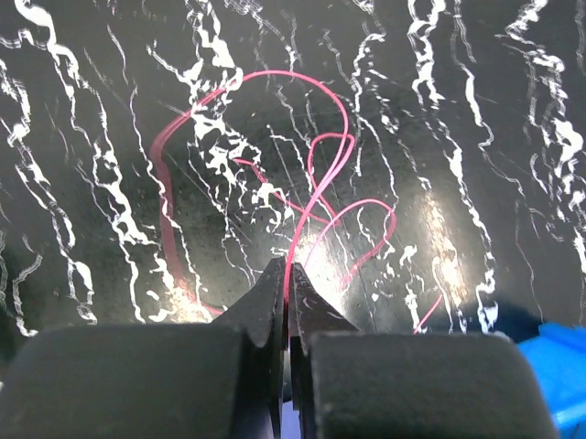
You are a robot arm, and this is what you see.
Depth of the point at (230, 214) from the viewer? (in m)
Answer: 0.335
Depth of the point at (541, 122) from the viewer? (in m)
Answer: 0.362
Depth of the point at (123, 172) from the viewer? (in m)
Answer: 0.325
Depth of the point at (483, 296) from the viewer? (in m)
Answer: 0.360
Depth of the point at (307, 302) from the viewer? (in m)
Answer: 0.102
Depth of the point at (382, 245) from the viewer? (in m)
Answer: 0.349
